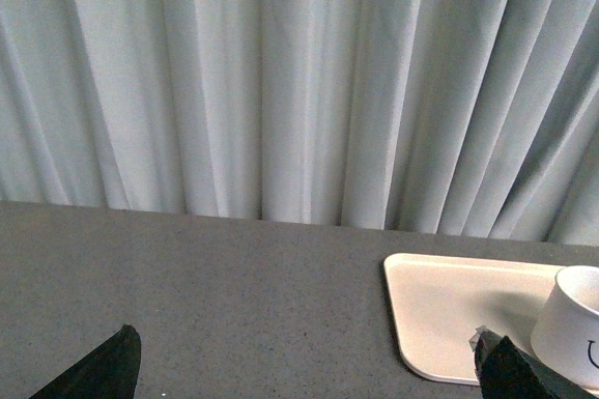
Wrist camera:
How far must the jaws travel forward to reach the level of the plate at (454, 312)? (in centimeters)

30.8

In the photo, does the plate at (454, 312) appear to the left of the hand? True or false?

false

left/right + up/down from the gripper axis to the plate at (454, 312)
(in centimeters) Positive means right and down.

(21.2, 23.2)

